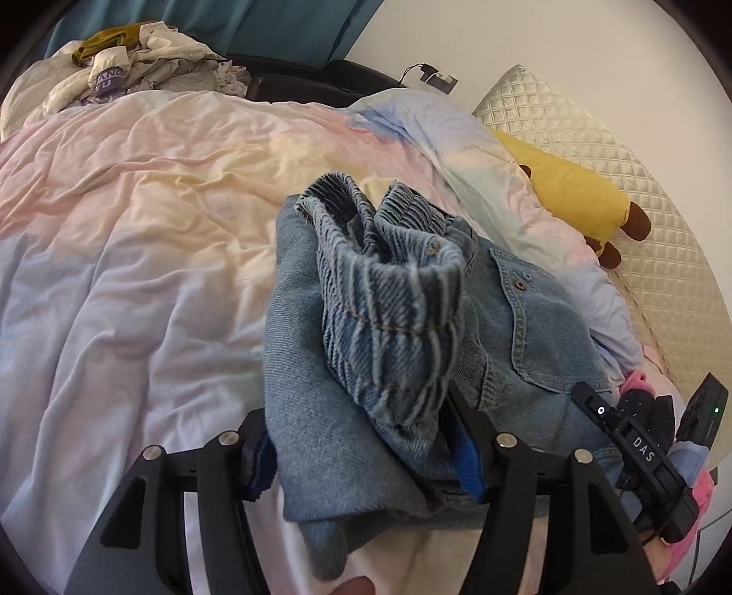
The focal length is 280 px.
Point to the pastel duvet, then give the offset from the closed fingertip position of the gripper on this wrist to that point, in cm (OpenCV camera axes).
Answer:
(137, 206), offset (-18.3, -12.0, 2.8)

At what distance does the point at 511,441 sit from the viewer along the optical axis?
72 mm

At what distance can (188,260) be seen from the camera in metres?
0.17

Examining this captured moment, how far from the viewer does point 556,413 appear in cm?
15.5

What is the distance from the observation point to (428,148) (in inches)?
19.14

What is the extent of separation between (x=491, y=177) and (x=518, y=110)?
20.53 inches

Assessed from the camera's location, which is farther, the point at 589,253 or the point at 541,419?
the point at 589,253

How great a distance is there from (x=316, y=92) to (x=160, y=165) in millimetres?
682

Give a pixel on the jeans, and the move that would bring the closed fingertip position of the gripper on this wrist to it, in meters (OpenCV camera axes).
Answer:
[398, 321], offset (0.009, -0.033, -0.060)

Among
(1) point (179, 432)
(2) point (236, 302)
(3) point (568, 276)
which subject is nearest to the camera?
(1) point (179, 432)

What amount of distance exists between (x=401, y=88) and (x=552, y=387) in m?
0.80

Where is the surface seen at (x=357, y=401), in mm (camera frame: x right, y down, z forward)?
(-2, 27, 83)

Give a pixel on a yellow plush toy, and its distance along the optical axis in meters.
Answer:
[577, 202], 0.443 meters

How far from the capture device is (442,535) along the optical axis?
0.435 ft

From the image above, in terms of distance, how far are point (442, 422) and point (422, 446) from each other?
0.02 meters

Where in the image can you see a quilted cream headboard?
[664, 275]

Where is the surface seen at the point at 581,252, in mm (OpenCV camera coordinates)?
(390, -107, 386)

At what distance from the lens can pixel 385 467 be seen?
0.250ft

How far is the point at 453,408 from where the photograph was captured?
3.60 inches

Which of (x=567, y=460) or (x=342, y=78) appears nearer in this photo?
(x=567, y=460)

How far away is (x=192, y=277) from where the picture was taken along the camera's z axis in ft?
0.54
